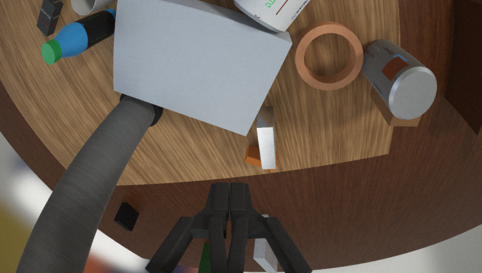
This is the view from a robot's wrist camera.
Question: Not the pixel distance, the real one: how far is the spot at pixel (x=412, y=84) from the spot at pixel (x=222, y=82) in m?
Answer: 0.234

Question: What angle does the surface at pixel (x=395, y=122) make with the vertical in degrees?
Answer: 90

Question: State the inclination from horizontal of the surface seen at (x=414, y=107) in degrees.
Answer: 0

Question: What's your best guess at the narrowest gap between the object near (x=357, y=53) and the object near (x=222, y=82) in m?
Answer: 0.015

